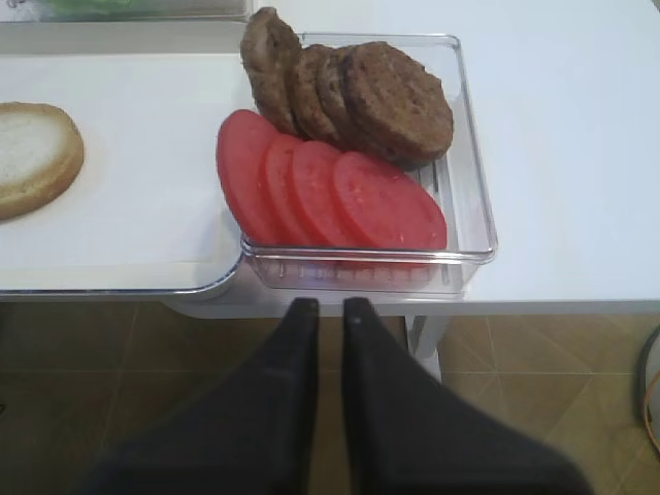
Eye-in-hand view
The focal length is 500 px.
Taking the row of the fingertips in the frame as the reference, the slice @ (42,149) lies above it.
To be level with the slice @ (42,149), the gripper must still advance 23cm.
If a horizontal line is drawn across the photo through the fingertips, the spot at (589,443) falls below it.
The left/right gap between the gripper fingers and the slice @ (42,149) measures 19cm to the left.
